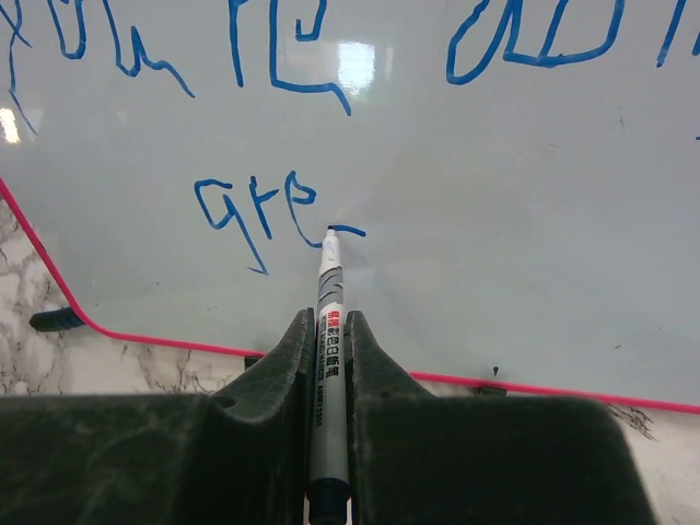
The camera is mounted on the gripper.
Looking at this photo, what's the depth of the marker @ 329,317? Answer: About 13.7 cm.
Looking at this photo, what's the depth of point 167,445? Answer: About 3.5 cm.
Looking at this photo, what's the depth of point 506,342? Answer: About 21.9 cm.
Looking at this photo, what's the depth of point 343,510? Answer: About 8.0 cm.
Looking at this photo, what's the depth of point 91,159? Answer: About 21.3 cm.
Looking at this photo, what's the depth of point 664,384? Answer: About 21.1 cm.
